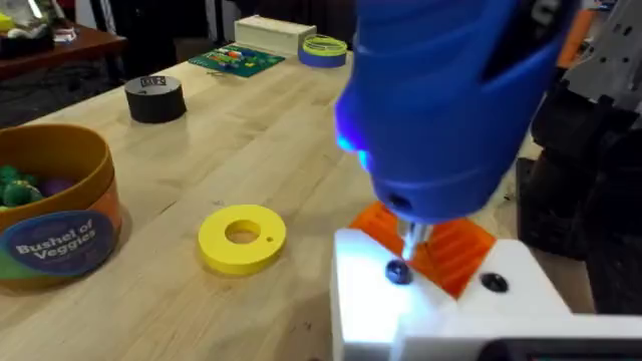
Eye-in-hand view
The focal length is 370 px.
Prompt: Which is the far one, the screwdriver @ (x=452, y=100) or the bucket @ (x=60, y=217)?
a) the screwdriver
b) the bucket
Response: b

